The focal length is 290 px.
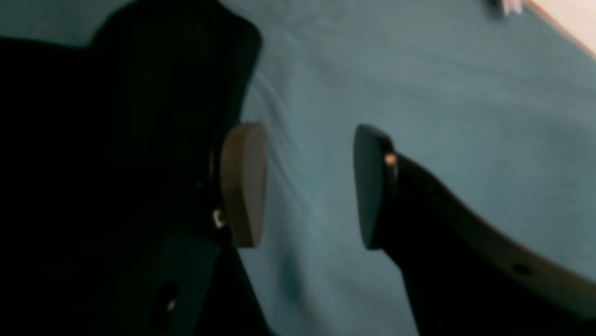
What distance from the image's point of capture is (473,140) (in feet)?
0.691

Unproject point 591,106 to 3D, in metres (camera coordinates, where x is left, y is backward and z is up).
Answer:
(-0.234, -0.217, 0.049)

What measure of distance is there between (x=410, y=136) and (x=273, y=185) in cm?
10.6

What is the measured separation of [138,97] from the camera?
0.186 meters

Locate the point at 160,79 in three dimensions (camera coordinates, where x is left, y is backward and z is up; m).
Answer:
(0.089, -0.189, 0.058)

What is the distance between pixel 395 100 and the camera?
0.704 feet

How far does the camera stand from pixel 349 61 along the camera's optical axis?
0.219m

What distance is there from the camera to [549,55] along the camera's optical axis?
224 mm

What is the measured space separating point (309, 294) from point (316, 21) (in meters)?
0.201

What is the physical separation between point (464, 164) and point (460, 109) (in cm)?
4.3

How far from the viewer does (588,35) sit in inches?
8.97

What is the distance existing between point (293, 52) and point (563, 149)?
219mm

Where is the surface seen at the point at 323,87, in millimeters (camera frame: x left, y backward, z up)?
(-19, -215, 61)

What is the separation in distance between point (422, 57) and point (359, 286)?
17.8 cm

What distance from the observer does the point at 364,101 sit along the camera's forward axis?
21.4cm

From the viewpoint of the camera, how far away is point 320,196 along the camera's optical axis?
0.664 feet

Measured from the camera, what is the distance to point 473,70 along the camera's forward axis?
220mm

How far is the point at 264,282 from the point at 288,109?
4.75 inches
